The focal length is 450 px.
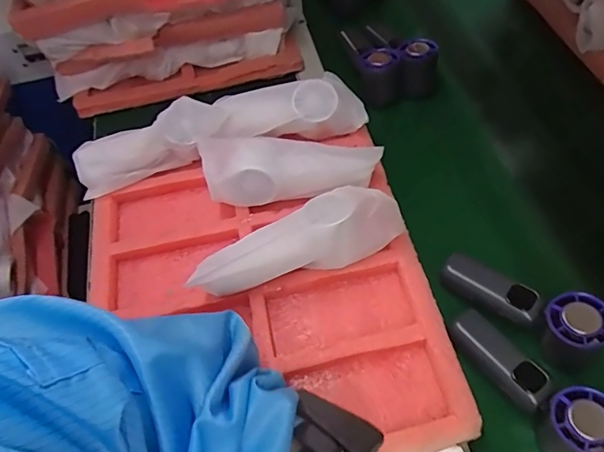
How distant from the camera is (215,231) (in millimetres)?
487

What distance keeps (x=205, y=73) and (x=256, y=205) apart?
0.269m

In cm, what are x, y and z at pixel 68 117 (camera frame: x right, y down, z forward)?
(-43.7, -20.3, 84.4)

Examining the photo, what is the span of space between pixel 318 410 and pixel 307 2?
661mm

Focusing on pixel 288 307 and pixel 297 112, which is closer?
pixel 288 307

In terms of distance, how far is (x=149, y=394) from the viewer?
287mm

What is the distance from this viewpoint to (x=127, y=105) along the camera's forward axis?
0.638 m

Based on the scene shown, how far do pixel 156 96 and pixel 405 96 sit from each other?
1.150ft

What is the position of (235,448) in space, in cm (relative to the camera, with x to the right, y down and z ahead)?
(-4.3, 14.4, 29.1)

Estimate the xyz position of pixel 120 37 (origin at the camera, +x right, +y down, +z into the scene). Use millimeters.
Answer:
(-238, -248, 594)

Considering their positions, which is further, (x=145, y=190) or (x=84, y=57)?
(x=84, y=57)

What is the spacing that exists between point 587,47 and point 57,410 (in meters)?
0.738

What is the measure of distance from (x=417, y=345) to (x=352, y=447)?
0.432 ft

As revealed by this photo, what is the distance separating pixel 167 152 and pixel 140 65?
194 mm

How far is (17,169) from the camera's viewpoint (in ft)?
2.559

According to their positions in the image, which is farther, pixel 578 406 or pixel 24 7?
pixel 24 7

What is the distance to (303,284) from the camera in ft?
1.490

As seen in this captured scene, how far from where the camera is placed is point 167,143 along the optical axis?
52.5 cm

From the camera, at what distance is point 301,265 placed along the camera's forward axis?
425 millimetres

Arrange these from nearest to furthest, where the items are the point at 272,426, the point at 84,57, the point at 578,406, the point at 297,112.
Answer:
1. the point at 272,426
2. the point at 578,406
3. the point at 297,112
4. the point at 84,57

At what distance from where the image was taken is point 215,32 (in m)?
0.628

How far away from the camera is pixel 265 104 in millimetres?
543

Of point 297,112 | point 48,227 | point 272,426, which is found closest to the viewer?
point 272,426
